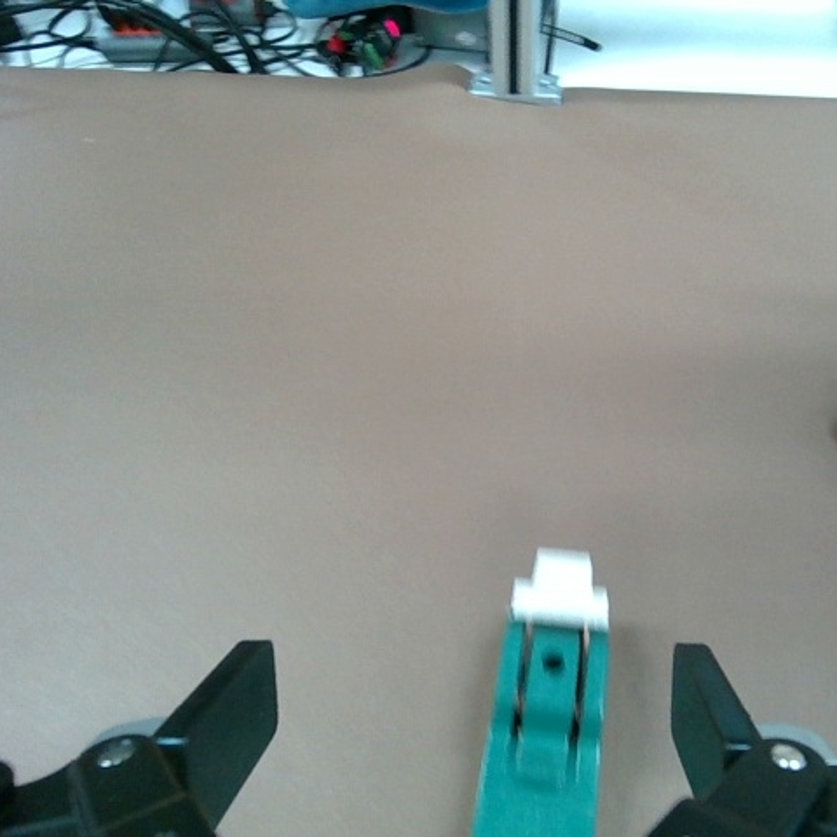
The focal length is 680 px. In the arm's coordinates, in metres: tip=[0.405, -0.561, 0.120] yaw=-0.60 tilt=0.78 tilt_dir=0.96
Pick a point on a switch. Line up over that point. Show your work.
Switch: at (546, 734)
Where the gripper would land: (487, 775)
Offset right in the image ~ 0.022 m
Offset up in the image ~ 0.012 m
Image right, in the arm's axes = (cos(yaw), sin(yaw)) = (cos(-0.60), sin(-0.60)) = (0.825, -0.565)
Image up, in the arm's axes = (-sin(yaw), cos(yaw)) = (0.565, 0.825)
Move = offset right * image right + offset up * image up = 0.022 * (0.825, -0.565) + 0.012 * (0.565, 0.825) = (0.025, -0.003) m
Target = tip + move = (0.405, -0.561) + (0.025, -0.003) = (0.430, -0.564) m
Distance to move = sqrt(0.025**2 + (-0.003)**2) = 0.025 m
Lined up already (within 0.02 m)? 0.025 >= 0.02, so no
